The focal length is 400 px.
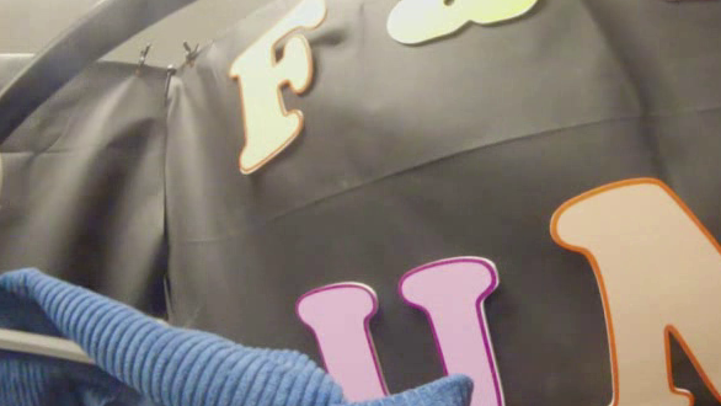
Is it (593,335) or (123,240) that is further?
(123,240)

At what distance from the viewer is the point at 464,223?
0.428 metres

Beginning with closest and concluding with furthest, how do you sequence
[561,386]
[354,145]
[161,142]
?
[561,386], [354,145], [161,142]

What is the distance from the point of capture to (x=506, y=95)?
17.37 inches

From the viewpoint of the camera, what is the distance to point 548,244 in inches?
14.54

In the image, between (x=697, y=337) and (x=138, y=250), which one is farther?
(x=138, y=250)

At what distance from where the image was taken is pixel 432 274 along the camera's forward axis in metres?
0.424

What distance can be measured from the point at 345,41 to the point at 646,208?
0.550m

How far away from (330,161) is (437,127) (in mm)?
167

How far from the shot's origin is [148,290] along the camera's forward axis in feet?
2.288

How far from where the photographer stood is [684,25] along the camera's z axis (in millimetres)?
338

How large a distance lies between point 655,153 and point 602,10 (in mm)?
259

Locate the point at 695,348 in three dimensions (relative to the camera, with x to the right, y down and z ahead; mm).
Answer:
(319, 144, 250)

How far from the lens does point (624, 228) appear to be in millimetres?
312

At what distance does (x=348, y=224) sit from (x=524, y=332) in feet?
0.887

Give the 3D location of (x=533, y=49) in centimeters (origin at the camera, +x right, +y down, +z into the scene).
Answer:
(20.8, -23.6, 44.1)

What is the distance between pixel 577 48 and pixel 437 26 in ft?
0.703

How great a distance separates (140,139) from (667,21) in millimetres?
1059

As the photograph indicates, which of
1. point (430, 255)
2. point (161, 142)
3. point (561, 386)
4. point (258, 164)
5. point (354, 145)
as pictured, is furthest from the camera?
point (161, 142)

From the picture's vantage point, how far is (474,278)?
397 mm

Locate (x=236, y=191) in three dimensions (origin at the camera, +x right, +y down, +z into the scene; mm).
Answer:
(-221, -30, 684)

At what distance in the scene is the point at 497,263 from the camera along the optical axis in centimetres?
39.3

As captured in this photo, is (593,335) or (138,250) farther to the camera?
(138,250)
